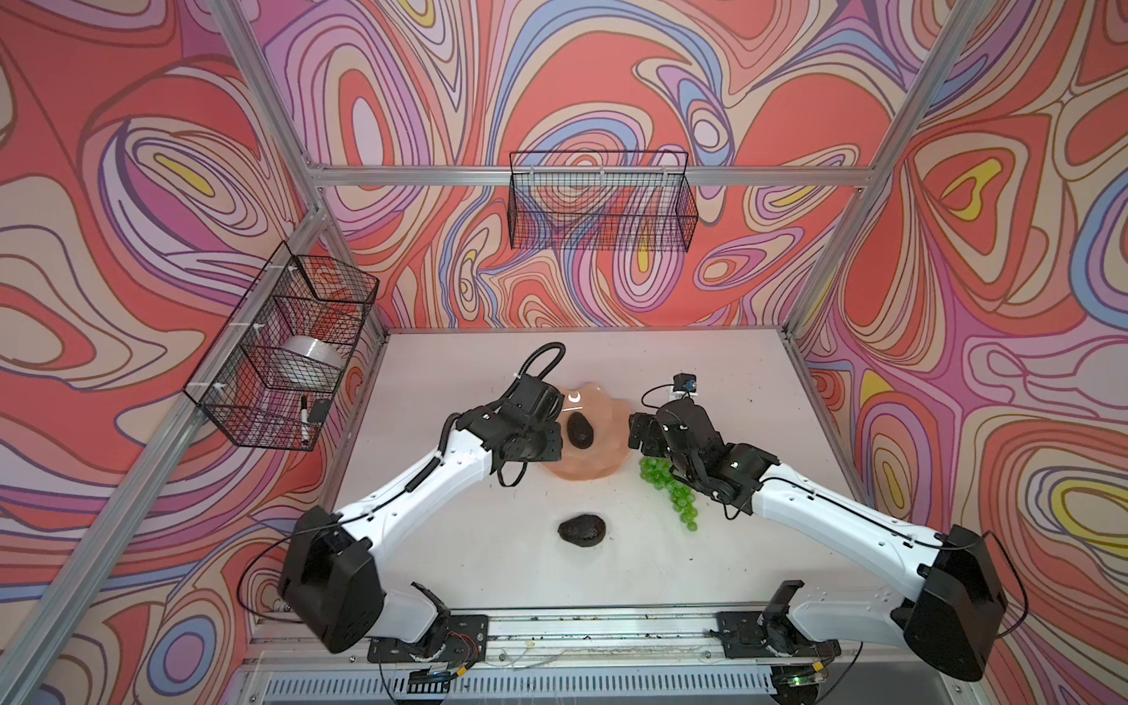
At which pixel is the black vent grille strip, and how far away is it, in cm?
(715, 682), 71.6 cm
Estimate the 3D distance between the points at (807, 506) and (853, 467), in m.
0.655
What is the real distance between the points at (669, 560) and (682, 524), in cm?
7.7
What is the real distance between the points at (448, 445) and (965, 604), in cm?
55.4
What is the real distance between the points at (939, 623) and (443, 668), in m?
0.683
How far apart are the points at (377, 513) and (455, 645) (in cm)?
43.0
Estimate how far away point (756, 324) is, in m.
1.286
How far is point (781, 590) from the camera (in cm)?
70.4
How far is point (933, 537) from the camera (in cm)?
44.1
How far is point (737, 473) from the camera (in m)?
0.572
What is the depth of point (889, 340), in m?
0.898
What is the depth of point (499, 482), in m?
0.662
